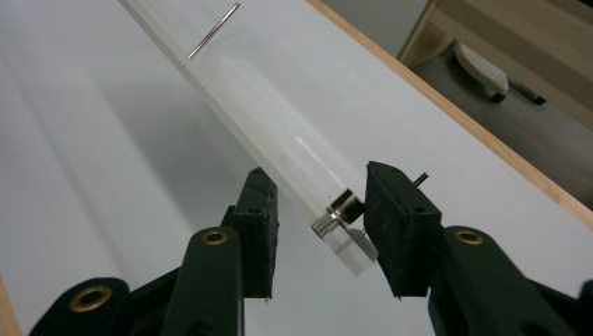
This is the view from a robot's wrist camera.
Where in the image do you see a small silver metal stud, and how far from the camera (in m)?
column 339, row 212, 0.091 m
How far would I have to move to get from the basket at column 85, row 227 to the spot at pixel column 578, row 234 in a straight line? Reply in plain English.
This photo doesn't show any basket.
